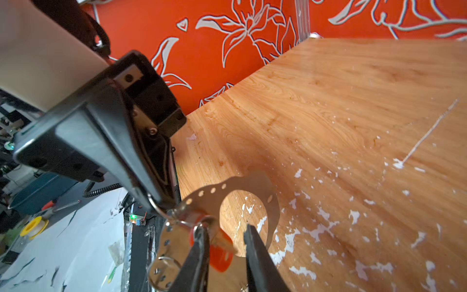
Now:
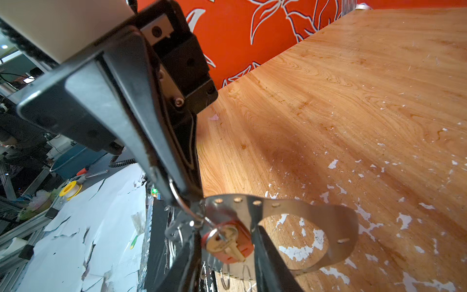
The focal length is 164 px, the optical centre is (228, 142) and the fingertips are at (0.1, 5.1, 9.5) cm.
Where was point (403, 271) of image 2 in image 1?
[356, 260]
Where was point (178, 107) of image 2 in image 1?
[152, 135]
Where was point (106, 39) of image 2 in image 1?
[87, 90]
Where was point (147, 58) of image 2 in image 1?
[123, 104]
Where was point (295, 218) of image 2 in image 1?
[269, 226]
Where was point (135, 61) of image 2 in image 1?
[114, 108]
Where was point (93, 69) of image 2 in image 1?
[78, 117]
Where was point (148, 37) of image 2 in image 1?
[121, 83]
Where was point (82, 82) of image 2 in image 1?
[71, 129]
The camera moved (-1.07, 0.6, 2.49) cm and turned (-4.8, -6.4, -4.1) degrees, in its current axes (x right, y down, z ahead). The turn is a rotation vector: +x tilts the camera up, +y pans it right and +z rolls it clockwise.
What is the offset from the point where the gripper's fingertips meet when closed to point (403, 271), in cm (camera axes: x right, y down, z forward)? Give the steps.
Same point in image 1: (356, 260)
Lens distortion: small
Without the rotation = (356, 260) rotated by (4.8, 6.4, 4.1) degrees = (370, 260)
Shift in x = 370 - 403 = -33 px
Pixels from centre = 370 - 228 = 142 px
Depth = (focal length * move right - pixels from centre * move ahead) / shift = (164 * (-1.07) - 142 * 2.49) / (-33) = (-175.48 - 353.58) / (-33) = -529.06 / (-33) = 16.0 cm
Right of the camera ≈ 17.2 cm
Down from the camera ≈ 11.8 cm
Offset = (right, down, depth) - fingertips = (17.2, 11.8, 16.0) - (0.1, 5.1, 9.5) = (17.1, 6.7, 6.5) cm
Between the fingers? no
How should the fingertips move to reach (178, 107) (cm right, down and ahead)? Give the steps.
Same point in image 1: (152, 135)
Lens distortion: small, but non-square pixels can throw off triangulation
Depth by eye ≈ 11.4 cm
Right of the camera = (x - centre x) * depth / focal length = (178 - 228) * 11.4 / 164 = -3.5 cm
Down from the camera = (y - centre y) * depth / focal length = (107 - 142) * 11.4 / 164 = -2.4 cm
Offset = (right, down, depth) - fingertips = (-3.5, -2.4, 11.4) - (0.1, 5.1, 9.5) = (-3.6, -7.5, 1.9) cm
Between the fingers? no
